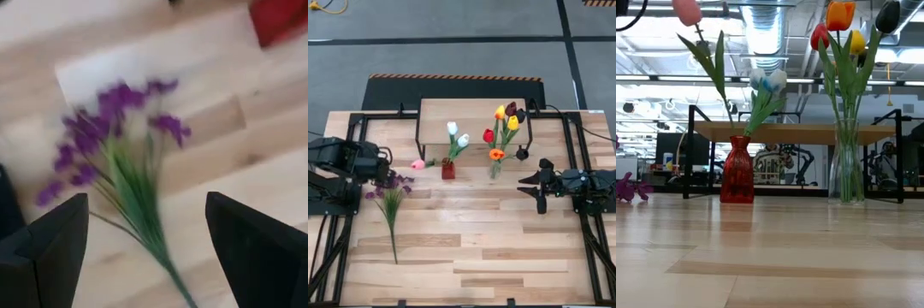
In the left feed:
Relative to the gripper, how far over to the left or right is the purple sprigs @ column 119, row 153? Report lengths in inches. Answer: 0.7in left.
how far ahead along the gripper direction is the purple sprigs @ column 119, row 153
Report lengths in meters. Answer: 0.194m.
